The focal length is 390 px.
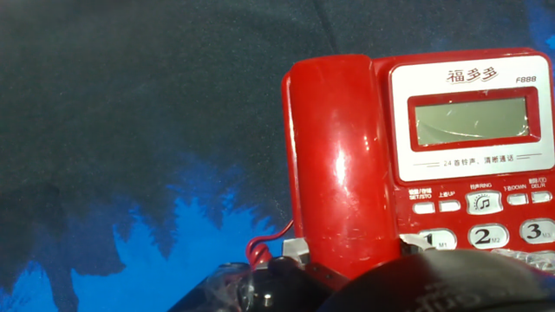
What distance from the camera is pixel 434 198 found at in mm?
227

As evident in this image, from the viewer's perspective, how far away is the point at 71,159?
0.282 m

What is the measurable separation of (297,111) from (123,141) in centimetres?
13.6

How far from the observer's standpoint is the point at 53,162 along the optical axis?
28.2cm

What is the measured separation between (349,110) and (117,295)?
19.2 cm

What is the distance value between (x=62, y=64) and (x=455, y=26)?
30.5cm

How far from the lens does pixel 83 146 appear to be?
28.5cm

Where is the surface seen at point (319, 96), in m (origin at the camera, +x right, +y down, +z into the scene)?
(0.021, -0.035, 0.223)

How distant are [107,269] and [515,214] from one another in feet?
0.845

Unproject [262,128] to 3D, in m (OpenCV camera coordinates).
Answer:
(-0.015, -0.022, 0.288)

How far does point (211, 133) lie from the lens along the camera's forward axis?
28.7 centimetres

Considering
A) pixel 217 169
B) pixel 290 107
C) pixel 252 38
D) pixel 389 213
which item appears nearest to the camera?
pixel 389 213

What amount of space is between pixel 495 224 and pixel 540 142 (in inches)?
2.20

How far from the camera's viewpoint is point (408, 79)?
22.9 cm

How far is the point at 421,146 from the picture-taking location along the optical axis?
229mm

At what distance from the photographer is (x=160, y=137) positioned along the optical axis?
0.939 ft

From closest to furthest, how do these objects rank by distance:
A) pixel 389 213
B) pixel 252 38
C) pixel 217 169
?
1. pixel 389 213
2. pixel 217 169
3. pixel 252 38

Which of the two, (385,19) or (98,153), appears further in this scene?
(385,19)

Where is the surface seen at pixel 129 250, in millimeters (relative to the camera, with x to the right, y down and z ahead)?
(-104, 63, 267)

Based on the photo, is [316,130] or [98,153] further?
[98,153]

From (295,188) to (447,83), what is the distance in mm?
108

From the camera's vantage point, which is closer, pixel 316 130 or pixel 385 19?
pixel 316 130

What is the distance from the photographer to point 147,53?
0.302 metres
